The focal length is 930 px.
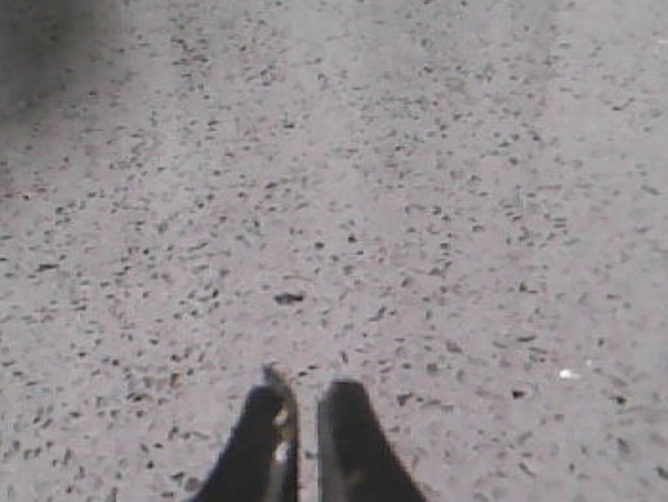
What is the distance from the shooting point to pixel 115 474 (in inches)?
6.36

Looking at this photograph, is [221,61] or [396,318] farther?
[221,61]

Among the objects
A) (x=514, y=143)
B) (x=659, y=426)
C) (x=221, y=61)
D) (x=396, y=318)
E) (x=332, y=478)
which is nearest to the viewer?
(x=332, y=478)

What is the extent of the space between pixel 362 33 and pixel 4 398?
0.159m

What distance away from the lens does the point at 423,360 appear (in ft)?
0.588

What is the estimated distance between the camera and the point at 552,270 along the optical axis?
0.647ft

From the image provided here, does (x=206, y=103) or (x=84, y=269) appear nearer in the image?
(x=84, y=269)

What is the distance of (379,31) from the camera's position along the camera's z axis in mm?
281

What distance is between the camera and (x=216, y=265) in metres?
0.202

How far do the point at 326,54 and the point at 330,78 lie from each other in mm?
14

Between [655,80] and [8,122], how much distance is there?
175 mm

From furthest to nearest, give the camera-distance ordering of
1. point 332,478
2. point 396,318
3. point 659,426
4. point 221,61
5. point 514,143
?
point 221,61
point 514,143
point 396,318
point 659,426
point 332,478

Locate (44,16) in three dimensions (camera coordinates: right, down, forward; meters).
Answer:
(-0.095, -0.077, 0.299)

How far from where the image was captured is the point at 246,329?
18.7 cm

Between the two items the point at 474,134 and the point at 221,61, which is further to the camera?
the point at 221,61

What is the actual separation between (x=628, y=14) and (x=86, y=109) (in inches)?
6.44

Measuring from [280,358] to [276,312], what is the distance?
13 mm

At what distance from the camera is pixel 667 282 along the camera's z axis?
7.62 inches

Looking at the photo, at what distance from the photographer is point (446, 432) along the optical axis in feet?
0.546

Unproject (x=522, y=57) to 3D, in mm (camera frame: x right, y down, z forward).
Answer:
(54, -55, 266)

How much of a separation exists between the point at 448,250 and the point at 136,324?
2.69 inches

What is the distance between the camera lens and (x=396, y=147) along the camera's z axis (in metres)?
0.234

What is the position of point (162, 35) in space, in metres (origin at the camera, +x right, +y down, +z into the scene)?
(-0.054, -0.068, 0.286)
